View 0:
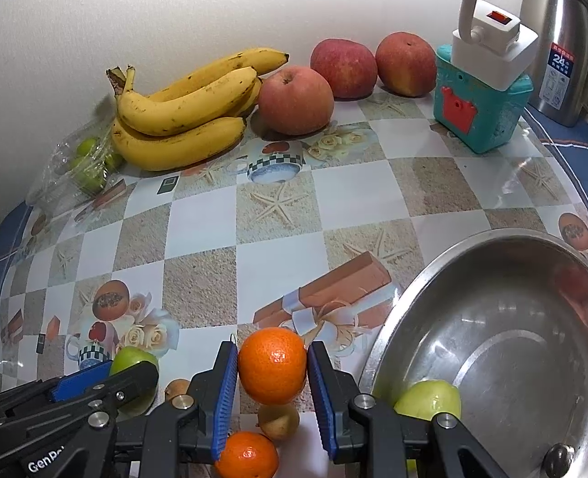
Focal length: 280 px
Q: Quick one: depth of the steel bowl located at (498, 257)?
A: 5.7 inches
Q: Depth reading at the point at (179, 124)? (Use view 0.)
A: 9.5 inches
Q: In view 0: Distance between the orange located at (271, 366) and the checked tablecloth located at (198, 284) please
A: 4.6 inches
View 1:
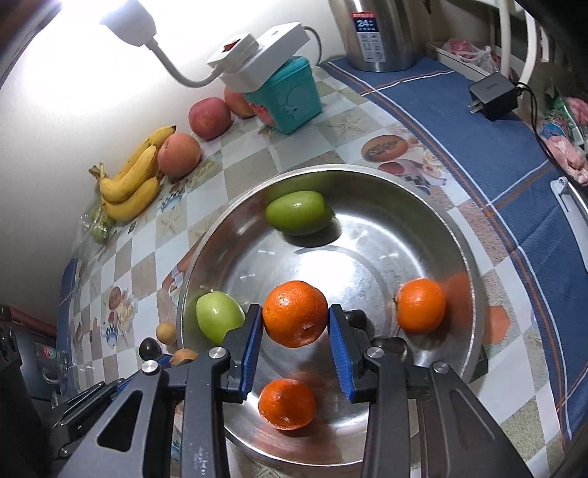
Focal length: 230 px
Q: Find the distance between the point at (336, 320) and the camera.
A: 4.1 inches
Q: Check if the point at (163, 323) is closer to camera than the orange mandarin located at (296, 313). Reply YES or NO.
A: NO
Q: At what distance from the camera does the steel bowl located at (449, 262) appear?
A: 4.9 inches
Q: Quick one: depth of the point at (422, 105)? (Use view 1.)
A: 8.1 inches
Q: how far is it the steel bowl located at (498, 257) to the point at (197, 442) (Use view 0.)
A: 7.4 inches
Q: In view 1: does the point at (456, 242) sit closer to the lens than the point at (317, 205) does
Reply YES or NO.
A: YES
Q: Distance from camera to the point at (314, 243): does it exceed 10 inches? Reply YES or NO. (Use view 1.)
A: NO
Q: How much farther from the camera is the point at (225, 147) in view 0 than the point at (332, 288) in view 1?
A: 3.7 inches
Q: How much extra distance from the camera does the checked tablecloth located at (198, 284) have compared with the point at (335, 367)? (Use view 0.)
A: 1.8 inches
